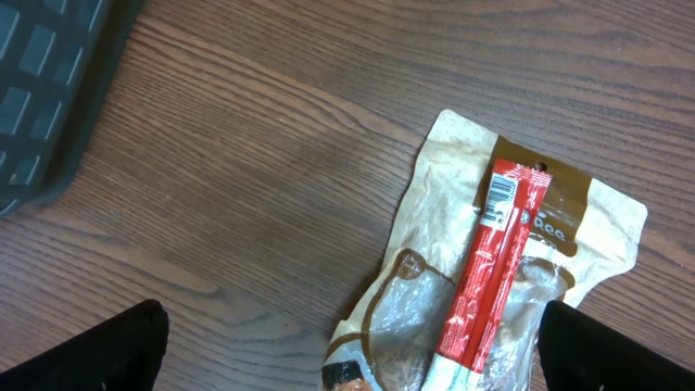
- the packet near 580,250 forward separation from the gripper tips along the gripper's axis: 116 millimeters.
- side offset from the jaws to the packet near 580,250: Right 149 millimeters.
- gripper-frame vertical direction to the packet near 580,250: Down.
